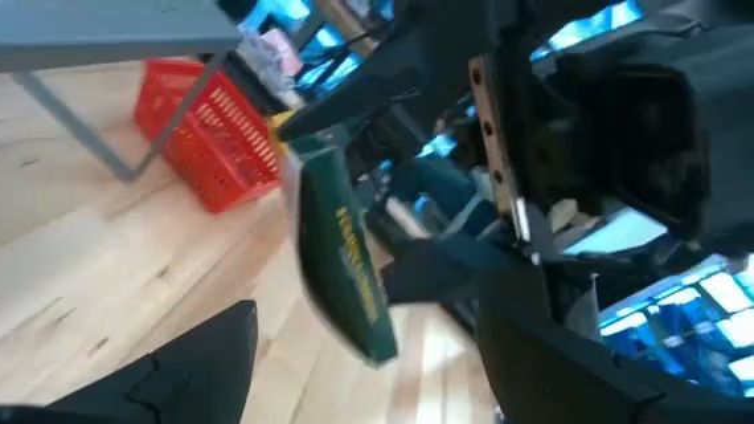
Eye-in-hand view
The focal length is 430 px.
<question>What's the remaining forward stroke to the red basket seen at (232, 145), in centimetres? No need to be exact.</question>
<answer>38 cm or so.</answer>
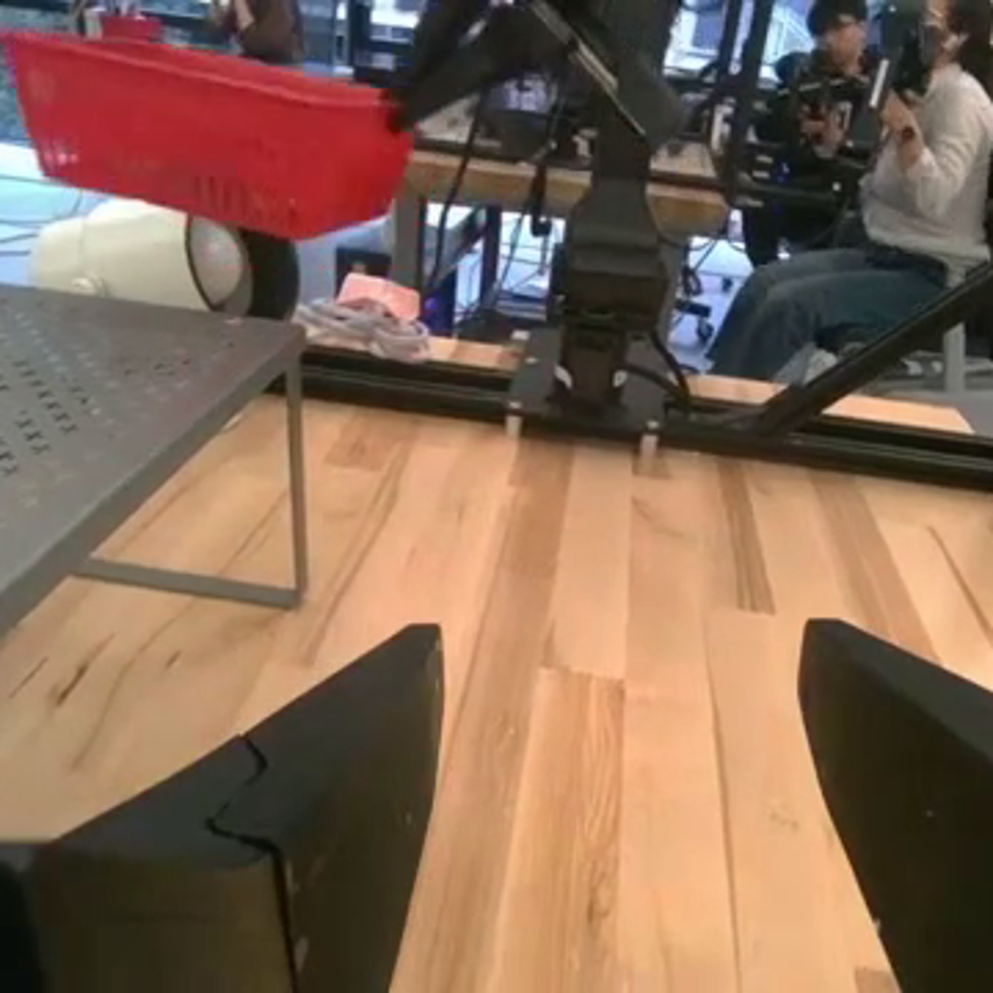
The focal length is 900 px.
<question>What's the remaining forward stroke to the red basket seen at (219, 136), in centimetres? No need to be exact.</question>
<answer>29 cm or so.</answer>
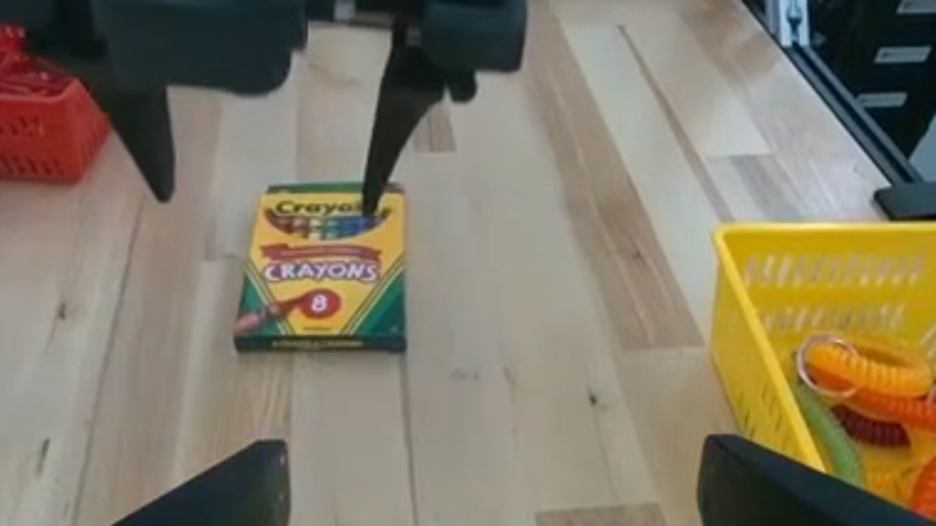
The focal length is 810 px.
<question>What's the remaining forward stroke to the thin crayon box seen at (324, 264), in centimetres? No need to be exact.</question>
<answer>26 cm or so.</answer>
